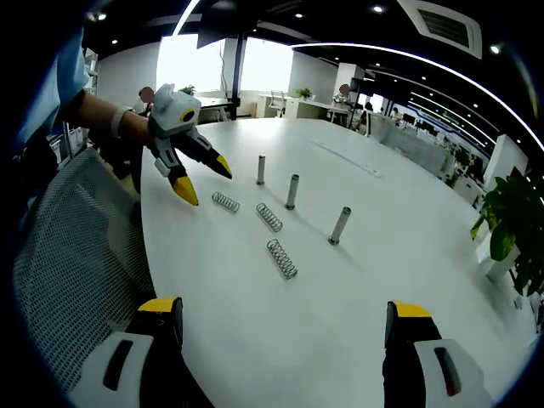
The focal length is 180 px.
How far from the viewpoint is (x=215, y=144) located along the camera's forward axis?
51.0 cm

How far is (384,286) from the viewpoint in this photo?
19.6cm

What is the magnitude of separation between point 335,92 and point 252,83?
93.65 inches

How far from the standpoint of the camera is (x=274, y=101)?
12.456 ft

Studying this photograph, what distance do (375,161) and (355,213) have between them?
415 millimetres

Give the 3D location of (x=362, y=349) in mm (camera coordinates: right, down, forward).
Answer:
(86, 137, 133)

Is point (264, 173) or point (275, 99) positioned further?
point (275, 99)

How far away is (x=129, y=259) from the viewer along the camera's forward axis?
0.19 meters

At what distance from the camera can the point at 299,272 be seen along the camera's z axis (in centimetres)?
20.5

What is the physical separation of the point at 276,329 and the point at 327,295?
70 millimetres

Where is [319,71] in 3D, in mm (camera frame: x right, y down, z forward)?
(1170, -4188, 3914)

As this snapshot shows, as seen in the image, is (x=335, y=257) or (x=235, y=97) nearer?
(x=335, y=257)

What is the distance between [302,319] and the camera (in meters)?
0.16

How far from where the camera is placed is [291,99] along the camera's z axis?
131.15 inches

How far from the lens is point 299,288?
18.8 centimetres

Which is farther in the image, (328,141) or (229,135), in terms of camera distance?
(328,141)

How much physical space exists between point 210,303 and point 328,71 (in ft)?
19.76

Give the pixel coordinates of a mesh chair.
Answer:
[69,255]
